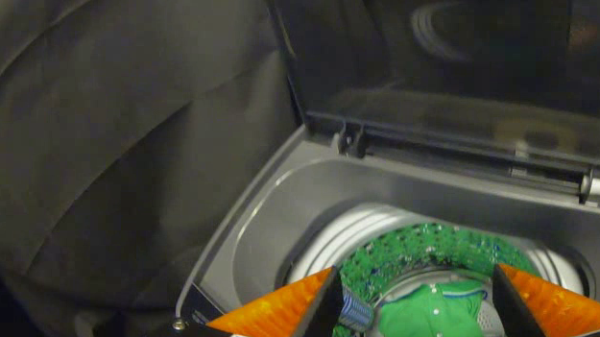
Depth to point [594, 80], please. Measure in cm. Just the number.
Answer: 13.2
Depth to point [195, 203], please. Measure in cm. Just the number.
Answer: 73.4
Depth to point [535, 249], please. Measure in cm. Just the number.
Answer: 21.2
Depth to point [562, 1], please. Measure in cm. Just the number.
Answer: 11.2
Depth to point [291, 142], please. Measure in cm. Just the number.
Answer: 35.5
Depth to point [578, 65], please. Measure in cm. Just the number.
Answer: 13.4
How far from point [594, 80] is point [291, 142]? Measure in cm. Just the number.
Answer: 30.2
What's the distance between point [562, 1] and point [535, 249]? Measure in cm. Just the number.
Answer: 23.6
